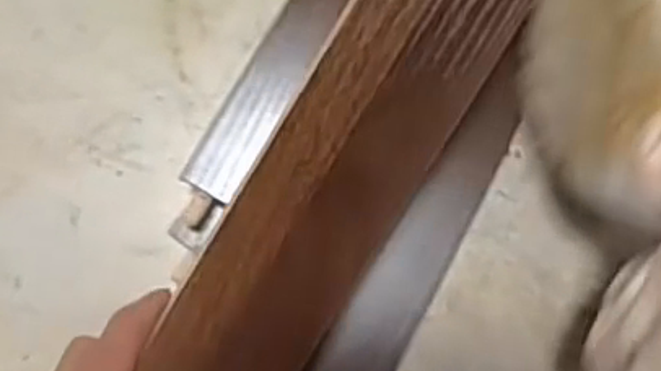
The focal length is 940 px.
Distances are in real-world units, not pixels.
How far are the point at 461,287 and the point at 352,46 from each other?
180mm

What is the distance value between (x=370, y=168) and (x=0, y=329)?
0.222 metres

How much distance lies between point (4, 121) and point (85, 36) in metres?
0.057

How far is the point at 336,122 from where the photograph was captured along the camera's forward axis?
311 millimetres

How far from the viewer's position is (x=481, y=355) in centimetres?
44.7

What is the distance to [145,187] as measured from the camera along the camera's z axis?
450 mm

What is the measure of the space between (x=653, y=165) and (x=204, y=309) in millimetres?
160

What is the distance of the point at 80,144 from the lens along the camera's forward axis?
1.478 feet

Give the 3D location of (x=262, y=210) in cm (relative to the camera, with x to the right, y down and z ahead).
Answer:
(-2.3, 0.8, 31.6)

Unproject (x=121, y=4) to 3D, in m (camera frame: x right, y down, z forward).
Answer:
(-0.104, -0.090, 0.459)

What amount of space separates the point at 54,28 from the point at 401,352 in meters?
0.230

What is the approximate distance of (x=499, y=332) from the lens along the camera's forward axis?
1.468ft

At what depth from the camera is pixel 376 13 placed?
304mm

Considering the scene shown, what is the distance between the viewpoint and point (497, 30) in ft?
1.014

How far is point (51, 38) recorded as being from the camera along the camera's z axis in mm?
456

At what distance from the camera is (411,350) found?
1.468ft

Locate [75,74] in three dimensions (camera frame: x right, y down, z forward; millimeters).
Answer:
(-125, -55, 454)
